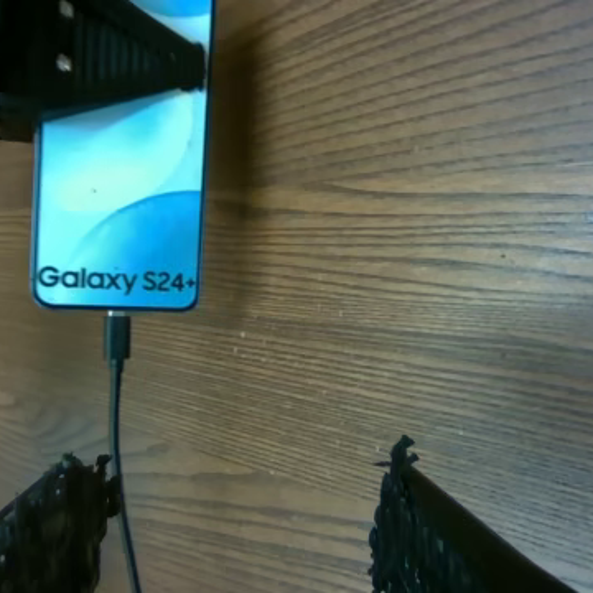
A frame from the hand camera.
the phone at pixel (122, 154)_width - 7.3 cm
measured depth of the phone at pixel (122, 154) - 23.6 cm
